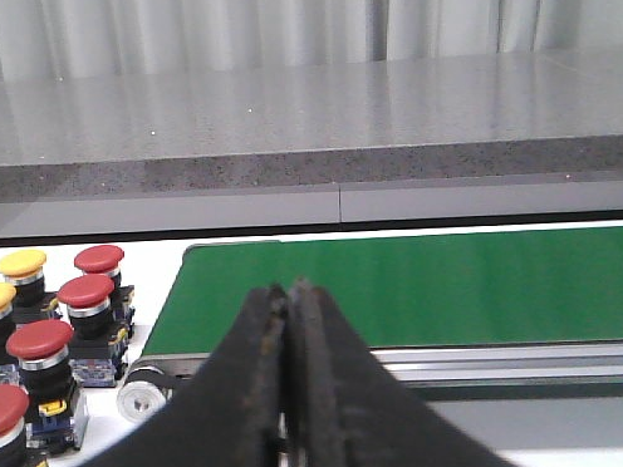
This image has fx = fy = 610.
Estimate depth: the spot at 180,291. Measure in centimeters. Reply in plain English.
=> Relative to the camera, the spot at 180,291 sits at a depth of 43.3 centimeters.
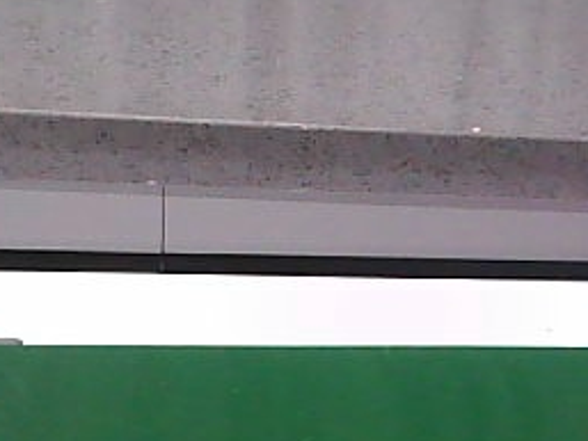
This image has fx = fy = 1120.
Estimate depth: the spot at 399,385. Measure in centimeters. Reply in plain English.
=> Relative to the camera, the spot at 399,385 sits at a depth of 44.6 centimeters.
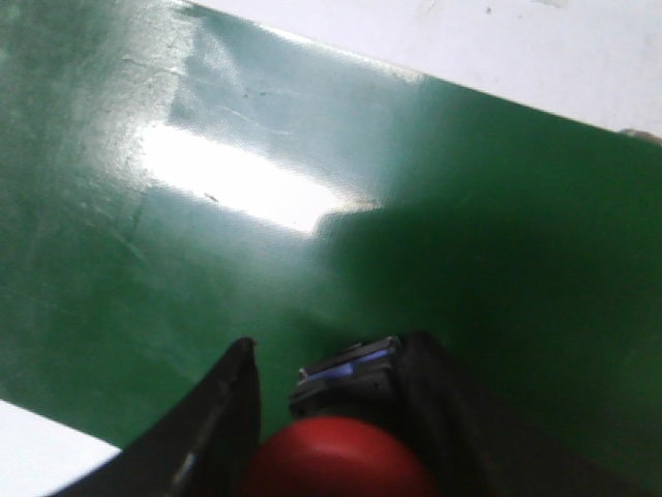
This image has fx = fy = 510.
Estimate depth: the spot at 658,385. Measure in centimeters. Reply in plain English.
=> Relative to the camera, the spot at 658,385 sits at a depth of 15.3 centimeters.
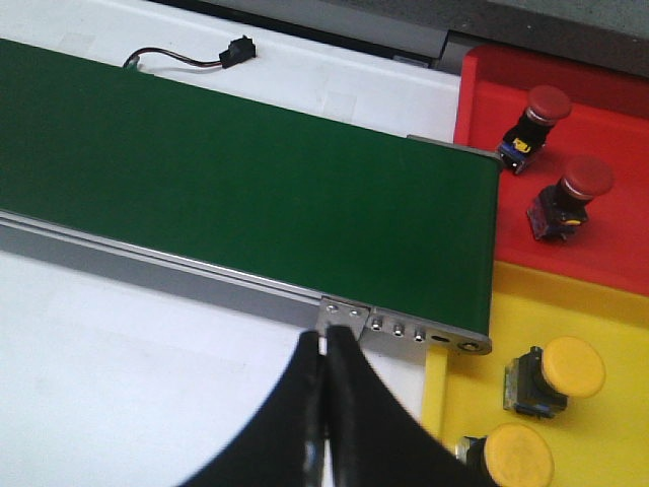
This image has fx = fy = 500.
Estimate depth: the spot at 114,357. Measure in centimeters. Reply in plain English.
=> Relative to the camera, the spot at 114,357 sits at a depth of 36.1 centimeters.
